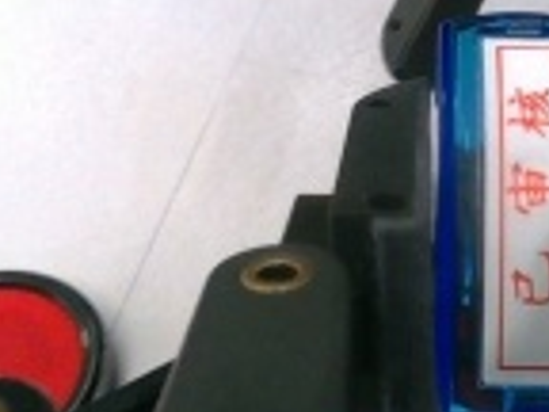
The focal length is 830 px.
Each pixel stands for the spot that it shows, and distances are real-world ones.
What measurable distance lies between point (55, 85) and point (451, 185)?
0.270m

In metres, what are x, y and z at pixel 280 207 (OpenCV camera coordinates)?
(0.003, 0.001, 0.299)

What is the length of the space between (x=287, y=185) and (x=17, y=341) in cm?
10.2

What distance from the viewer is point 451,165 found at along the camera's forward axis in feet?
0.322

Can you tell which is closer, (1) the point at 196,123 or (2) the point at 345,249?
(2) the point at 345,249

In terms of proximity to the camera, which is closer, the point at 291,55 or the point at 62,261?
the point at 62,261

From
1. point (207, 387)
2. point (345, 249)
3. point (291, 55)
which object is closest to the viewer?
point (207, 387)

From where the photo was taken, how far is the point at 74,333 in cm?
25.9

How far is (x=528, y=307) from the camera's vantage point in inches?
3.66

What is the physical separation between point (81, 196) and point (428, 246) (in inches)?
9.26

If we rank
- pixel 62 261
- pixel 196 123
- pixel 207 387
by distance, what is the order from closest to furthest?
1. pixel 207 387
2. pixel 62 261
3. pixel 196 123

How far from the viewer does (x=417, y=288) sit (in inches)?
3.38

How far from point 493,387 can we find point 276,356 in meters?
0.037

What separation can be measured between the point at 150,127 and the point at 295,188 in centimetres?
6.2

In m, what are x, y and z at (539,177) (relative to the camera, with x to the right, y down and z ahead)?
(0.031, -0.003, 0.095)

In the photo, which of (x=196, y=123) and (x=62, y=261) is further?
(x=196, y=123)

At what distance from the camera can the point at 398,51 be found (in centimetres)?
18.9

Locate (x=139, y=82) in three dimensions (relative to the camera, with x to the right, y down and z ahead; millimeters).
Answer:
(-50, -48, 342)

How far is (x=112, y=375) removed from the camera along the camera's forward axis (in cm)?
26.0

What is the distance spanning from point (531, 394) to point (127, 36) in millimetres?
295

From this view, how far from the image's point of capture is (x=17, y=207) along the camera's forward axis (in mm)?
306

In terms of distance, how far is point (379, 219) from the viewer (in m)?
0.084

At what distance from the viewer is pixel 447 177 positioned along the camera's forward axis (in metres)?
0.098
